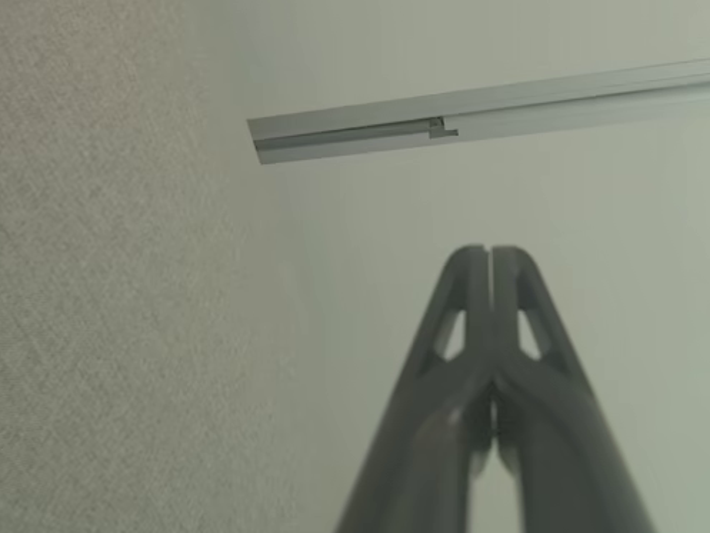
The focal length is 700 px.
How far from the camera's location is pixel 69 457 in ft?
0.874

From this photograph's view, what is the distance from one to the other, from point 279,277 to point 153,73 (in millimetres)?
192

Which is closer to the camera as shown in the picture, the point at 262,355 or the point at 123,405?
the point at 123,405

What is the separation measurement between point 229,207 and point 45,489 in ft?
0.728

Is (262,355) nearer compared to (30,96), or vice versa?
(30,96)

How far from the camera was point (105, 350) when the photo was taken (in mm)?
293

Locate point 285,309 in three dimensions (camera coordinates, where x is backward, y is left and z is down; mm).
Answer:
(-519, 46, 29)

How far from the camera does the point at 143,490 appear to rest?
1.008ft

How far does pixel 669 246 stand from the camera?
0.726 meters

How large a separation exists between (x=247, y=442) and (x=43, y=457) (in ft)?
0.571

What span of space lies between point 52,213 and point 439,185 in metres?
0.478

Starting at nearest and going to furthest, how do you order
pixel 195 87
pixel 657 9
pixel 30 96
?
pixel 30 96
pixel 195 87
pixel 657 9

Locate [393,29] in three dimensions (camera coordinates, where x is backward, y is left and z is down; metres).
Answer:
(-0.615, -0.034, -0.210)

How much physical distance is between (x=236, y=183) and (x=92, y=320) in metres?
0.194

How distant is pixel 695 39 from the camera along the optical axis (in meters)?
0.586

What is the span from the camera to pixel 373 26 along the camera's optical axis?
617 millimetres

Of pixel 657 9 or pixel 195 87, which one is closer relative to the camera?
pixel 195 87

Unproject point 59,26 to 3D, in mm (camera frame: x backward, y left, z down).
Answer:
(-288, 111, -92)

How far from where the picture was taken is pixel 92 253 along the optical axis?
0.292 meters

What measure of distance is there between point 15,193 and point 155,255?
0.090 metres

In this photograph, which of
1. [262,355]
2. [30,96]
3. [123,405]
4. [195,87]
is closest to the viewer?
[30,96]

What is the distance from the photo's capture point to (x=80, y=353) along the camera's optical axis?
0.278 m

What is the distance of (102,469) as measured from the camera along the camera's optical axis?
28.2cm
